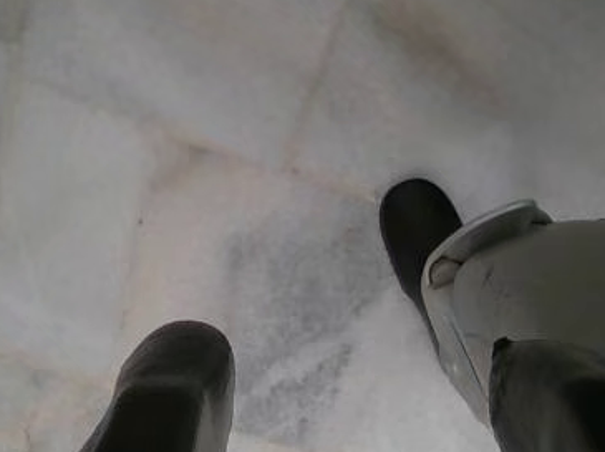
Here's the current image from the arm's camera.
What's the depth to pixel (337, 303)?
~64.2 cm
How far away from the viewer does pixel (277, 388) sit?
~65.0 cm
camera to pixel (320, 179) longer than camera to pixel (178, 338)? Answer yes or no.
yes
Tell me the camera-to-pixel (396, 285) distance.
~63.7 cm
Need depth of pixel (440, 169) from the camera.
~62.9 cm
